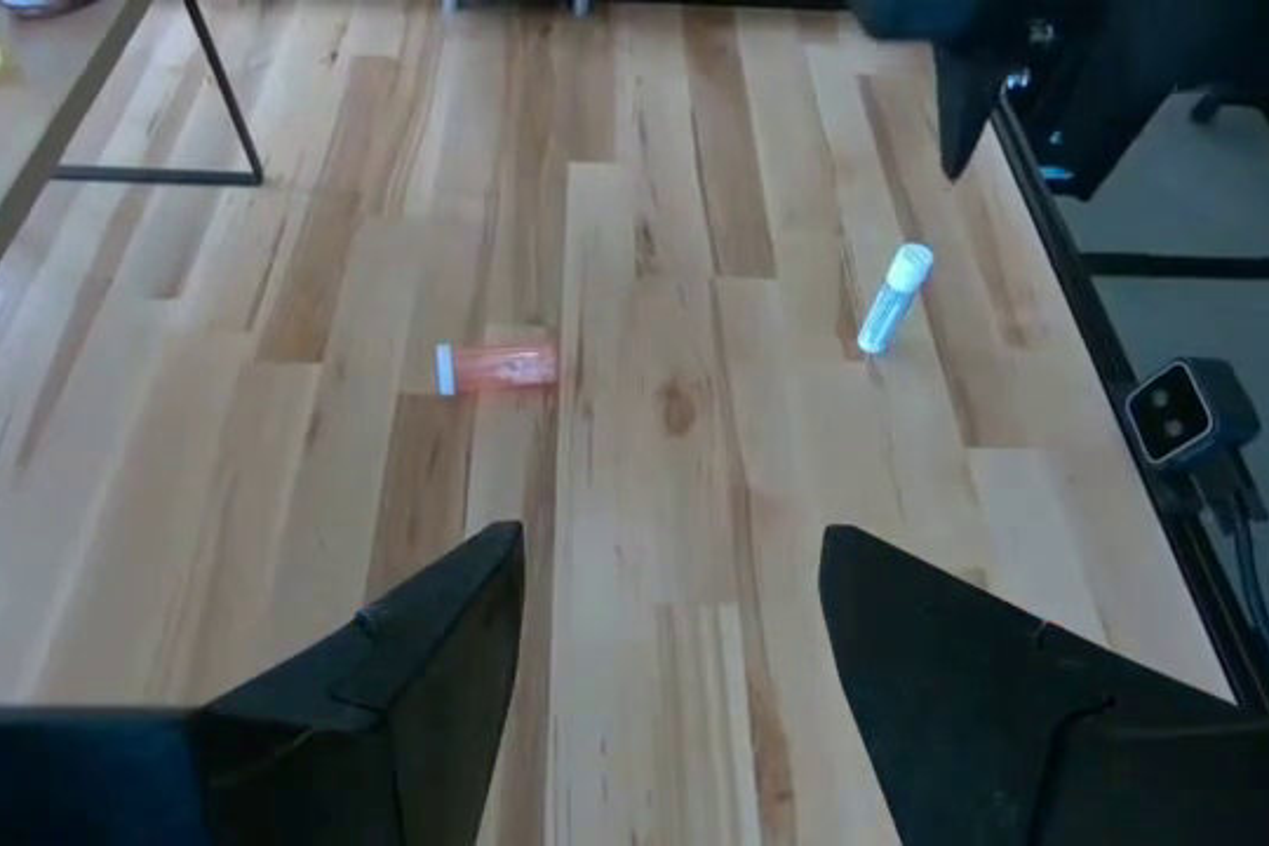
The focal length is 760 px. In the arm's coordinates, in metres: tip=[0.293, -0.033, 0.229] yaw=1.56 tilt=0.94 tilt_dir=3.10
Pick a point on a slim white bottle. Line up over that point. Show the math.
Slim white bottle: pixel (908, 271)
Spot straight below the gripper: (619, 804)
Error right in the picture ≈ 0.148 m
Error up in the picture ≈ 0.244 m
Picture right, in the arm's axes = (cos(yaw), sin(yaw)) = (cos(1.56), sin(1.56)) = (0.011, 1.000)
Picture up, in the arm's axes = (-sin(yaw), cos(yaw)) = (-1.000, 0.011)
Move = error right × picture right + error up × picture up = 0.148 × (0.011, 1.000) + 0.244 × (-1.000, 0.011) = (-0.242, 0.151) m
New position = tip + move = (0.293, -0.033) + (-0.242, 0.151) = (0.051, 0.118) m
Distance to move = √((-0.242)² + 0.151²) = 0.285 m
Already lined up (within 0.02 m)? 0.285 ≥ 0.02, so no
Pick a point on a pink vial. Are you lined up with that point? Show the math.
Pink vial: pixel (475, 367)
Spot straight below the gripper: (619, 804)
Error right in the picture ≈ -0.080 m
Error up in the picture ≈ 0.220 m
Picture right, in the arm's axes = (cos(yaw), sin(yaw)) = (cos(1.56), sin(1.56)) = (0.011, 1.000)
Picture up, in the arm's axes = (-sin(yaw), cos(yaw)) = (-1.000, 0.011)
Move = error right × picture right + error up × picture up = -0.080 × (0.011, 1.000) + 0.220 × (-1.000, 0.011) = (-0.221, -0.078) m
New position = tip + move = (0.293, -0.033) + (-0.221, -0.078) = (0.072, -0.111) m
Distance to move = √((-0.221)² + (-0.078)²) = 0.234 m
Lined up (within 0.02 m)? 0.234 ≥ 0.02, so no
